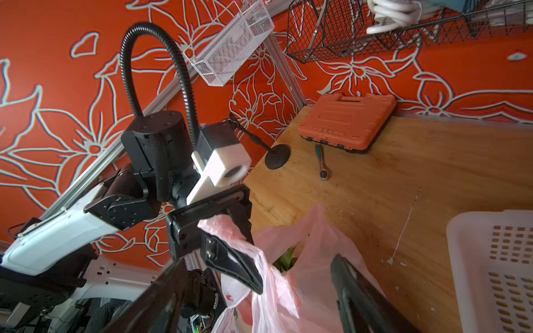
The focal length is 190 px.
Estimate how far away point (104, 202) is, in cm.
24.4
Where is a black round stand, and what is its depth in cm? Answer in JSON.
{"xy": [278, 155], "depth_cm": 76.4}
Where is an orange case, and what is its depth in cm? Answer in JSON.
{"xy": [343, 123], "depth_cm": 59.9}
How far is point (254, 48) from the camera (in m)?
0.585
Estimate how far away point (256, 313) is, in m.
0.180
